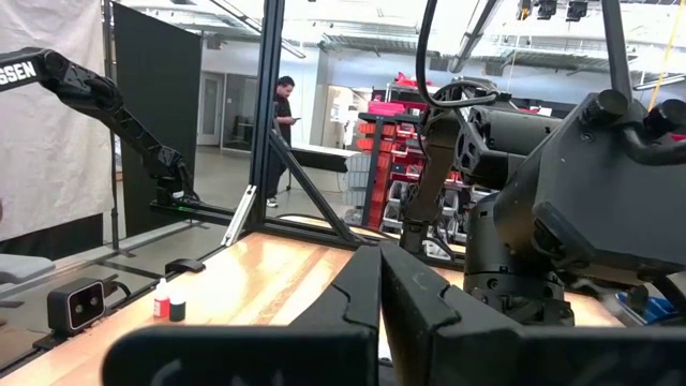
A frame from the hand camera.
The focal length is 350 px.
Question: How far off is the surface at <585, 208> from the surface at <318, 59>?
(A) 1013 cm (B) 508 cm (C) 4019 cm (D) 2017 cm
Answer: B

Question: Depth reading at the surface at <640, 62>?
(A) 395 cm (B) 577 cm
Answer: A

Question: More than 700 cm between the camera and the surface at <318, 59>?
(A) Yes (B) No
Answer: B

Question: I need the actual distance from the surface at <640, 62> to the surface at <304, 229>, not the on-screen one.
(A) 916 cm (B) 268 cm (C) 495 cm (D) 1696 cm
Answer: C

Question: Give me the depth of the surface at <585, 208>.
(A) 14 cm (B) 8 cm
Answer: A

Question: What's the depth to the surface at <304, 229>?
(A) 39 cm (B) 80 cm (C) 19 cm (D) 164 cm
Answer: B

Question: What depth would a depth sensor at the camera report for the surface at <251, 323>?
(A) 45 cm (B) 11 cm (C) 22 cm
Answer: A

